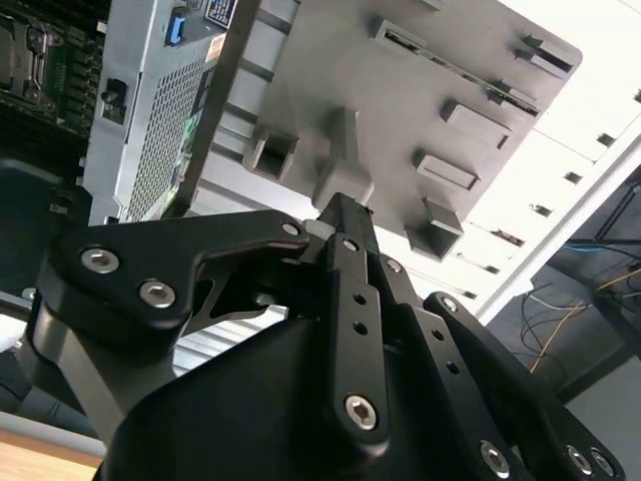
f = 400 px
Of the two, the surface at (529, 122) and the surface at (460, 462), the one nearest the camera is the surface at (460, 462).
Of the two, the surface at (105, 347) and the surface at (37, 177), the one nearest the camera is the surface at (105, 347).
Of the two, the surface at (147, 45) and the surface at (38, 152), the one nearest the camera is the surface at (147, 45).
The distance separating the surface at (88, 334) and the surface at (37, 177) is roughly 362mm.
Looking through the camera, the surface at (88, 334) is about 72mm away.
